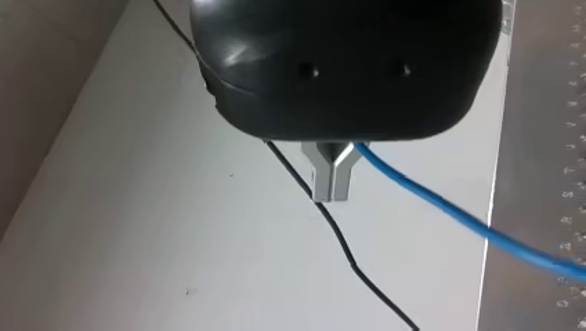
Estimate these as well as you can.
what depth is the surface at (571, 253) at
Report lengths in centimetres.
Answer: Somewhere near 28.8 cm.
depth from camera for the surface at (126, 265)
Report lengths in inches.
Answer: Estimated at 30.1 in.
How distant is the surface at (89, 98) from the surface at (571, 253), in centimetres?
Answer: My estimate is 113.8 cm.
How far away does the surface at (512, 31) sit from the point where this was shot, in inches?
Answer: I'd say 15.4 in.
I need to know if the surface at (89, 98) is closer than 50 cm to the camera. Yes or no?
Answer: no
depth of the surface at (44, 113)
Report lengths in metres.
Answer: The depth is 1.096 m.
